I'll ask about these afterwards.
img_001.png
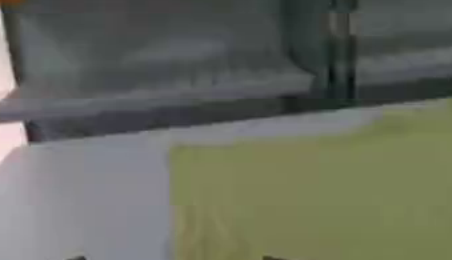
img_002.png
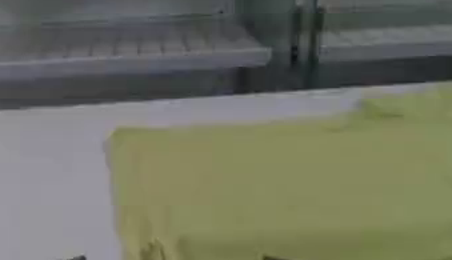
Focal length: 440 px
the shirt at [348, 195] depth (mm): 371
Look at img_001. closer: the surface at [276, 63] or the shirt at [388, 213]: shirt at [388, 213]
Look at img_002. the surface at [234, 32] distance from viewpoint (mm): 1182
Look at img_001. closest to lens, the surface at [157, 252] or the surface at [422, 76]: surface at [157, 252]
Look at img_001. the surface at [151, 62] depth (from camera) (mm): 1470
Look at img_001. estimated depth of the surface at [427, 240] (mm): 397
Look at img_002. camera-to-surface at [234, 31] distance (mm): 1196
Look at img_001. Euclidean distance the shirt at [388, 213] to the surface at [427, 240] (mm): 47
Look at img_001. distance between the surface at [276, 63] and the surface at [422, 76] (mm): 366
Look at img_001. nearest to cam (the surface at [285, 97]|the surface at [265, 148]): surface at [265, 148]
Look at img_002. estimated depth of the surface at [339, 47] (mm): 1060
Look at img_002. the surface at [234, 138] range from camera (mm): 457
